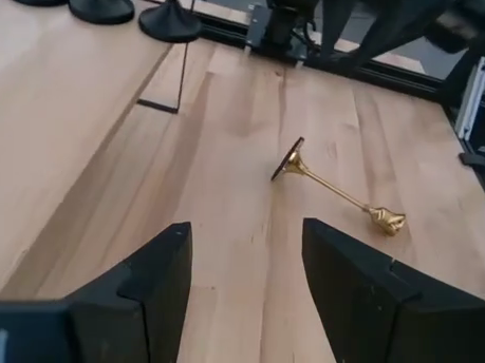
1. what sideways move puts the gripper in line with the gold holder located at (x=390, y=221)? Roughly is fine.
Roughly 20 centimeters to the right.
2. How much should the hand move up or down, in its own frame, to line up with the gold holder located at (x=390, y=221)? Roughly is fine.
You'd move 14 centimeters down.
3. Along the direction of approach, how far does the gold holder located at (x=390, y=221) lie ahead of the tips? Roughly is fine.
Roughly 28 centimeters.
